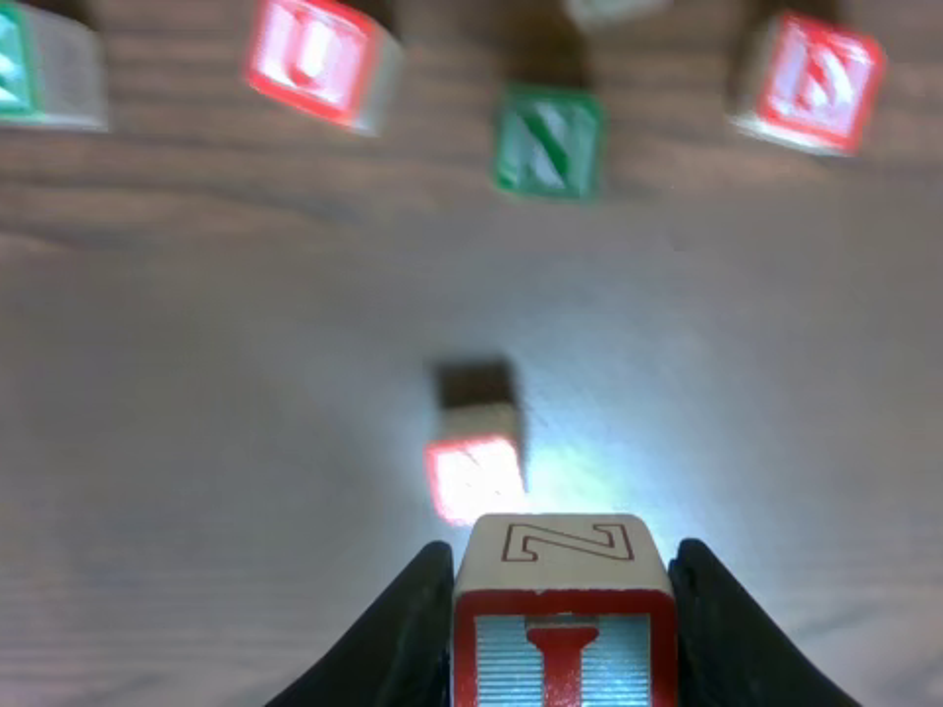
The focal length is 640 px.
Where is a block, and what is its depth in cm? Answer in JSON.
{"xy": [562, 619], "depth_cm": 7.2}
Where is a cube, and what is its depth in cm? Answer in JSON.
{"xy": [816, 67], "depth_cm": 18.0}
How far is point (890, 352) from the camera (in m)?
0.236
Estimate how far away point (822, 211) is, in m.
0.221
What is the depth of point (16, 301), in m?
0.225
